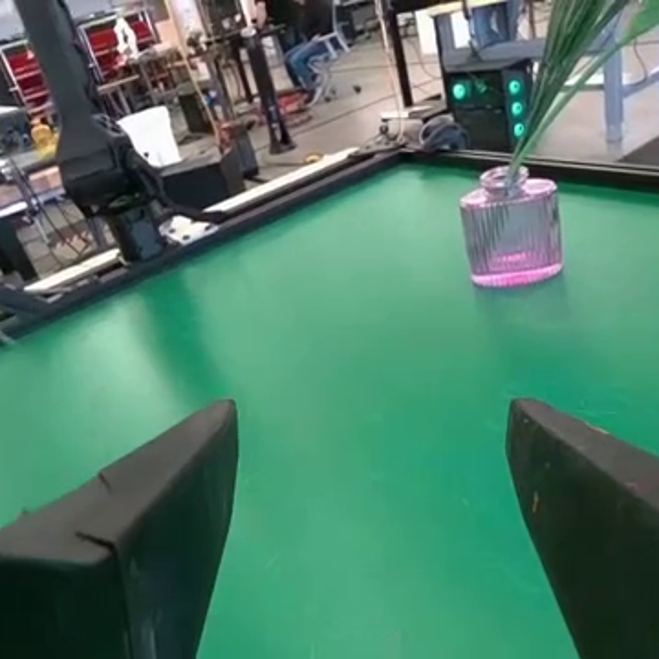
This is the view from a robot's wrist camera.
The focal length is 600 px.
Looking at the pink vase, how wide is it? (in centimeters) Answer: approx. 6.7 cm
